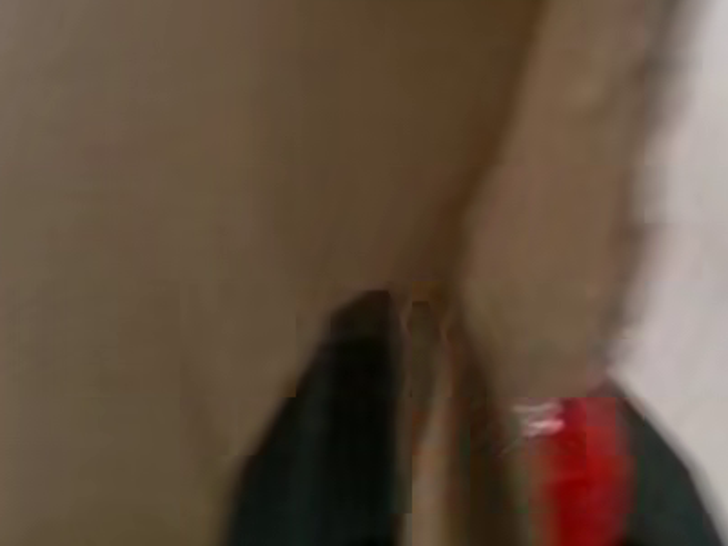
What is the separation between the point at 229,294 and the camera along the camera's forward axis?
0.109 metres

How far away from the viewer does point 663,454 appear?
0.070 m

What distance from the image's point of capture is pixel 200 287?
0.363 ft

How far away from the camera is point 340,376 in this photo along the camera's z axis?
71mm

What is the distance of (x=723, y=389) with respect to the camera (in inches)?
6.08

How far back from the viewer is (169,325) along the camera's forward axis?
111 mm
